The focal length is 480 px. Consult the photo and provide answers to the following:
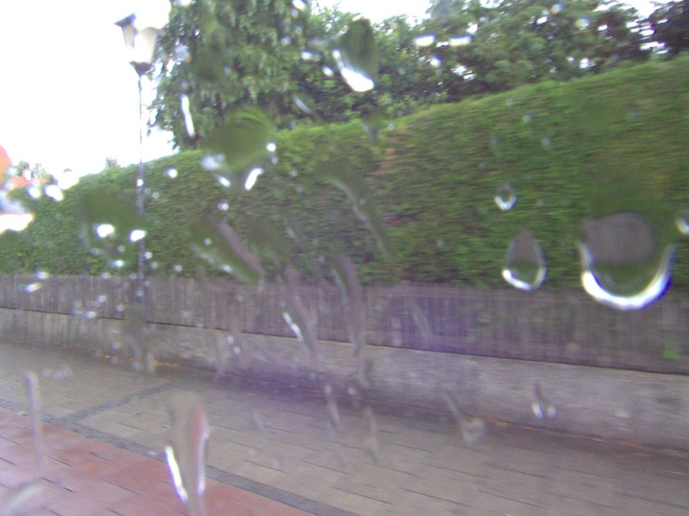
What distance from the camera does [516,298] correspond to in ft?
12.3

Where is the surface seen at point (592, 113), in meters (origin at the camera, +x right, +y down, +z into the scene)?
(1.76, -0.99, 3.44)

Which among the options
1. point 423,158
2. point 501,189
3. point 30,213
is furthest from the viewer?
point 30,213

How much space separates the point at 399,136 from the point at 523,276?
1.57 meters

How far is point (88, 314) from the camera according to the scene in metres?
6.89

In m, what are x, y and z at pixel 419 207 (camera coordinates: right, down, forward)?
(0.64, -0.42, 4.08)

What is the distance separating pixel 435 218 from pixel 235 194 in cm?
229

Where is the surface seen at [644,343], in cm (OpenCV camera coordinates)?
(207, 56, 336)

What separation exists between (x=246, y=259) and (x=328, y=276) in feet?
3.50

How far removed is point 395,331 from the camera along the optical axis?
441 centimetres

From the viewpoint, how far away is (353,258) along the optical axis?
446 cm

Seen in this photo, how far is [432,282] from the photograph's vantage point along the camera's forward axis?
13.4ft

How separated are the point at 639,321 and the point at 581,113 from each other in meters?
1.46

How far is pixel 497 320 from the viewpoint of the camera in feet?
12.6

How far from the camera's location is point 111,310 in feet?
21.2

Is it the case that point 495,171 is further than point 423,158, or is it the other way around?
point 423,158

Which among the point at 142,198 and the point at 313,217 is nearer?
the point at 313,217

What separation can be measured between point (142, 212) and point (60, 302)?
260cm

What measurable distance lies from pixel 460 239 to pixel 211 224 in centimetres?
286

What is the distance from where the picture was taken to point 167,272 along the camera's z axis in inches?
232

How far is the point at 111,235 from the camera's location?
6534mm

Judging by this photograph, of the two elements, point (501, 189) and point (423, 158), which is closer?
point (501, 189)

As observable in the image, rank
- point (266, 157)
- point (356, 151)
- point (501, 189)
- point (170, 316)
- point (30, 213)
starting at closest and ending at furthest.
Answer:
point (501, 189) < point (356, 151) < point (266, 157) < point (170, 316) < point (30, 213)
